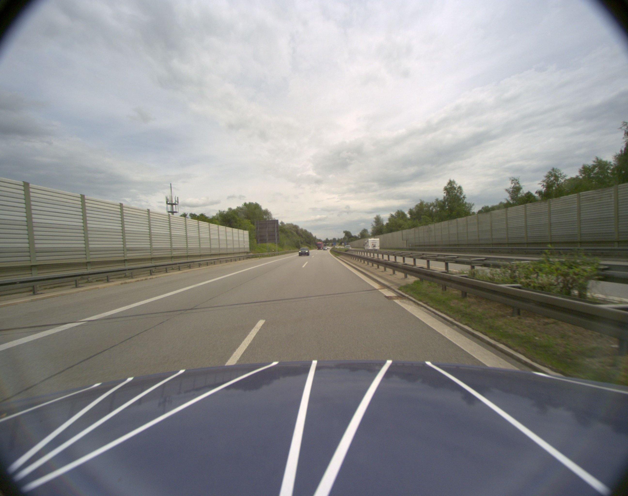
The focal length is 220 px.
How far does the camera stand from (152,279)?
12.2 metres

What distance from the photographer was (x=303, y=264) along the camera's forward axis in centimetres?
2084

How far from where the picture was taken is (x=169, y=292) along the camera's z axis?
8582 millimetres

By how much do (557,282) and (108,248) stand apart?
17.1 m

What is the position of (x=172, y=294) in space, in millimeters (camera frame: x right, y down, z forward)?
(-5342, 1646, 8267)

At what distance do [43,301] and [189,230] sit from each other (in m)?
12.2

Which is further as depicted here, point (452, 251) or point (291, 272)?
point (452, 251)

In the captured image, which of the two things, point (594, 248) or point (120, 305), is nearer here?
point (120, 305)

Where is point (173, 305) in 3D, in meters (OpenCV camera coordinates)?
(-4.29, 1.66, 6.70)

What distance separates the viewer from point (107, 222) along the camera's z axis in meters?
11.7

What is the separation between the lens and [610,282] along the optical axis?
3665 millimetres

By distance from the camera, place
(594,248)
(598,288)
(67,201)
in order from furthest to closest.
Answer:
(594,248), (67,201), (598,288)

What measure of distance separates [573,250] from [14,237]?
29.4 metres

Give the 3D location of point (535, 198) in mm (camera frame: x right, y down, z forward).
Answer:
(42036, -9873, 42139)

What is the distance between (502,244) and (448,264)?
68.4ft

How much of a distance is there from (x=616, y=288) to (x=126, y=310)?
409 inches

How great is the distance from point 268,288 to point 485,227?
26.7 m

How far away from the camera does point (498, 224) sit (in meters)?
23.0

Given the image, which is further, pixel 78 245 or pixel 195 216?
pixel 195 216

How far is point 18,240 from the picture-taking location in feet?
26.7

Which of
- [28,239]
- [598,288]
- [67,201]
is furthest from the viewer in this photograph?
[67,201]

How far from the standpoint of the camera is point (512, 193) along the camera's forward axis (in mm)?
45926

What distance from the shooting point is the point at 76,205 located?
10.2 meters
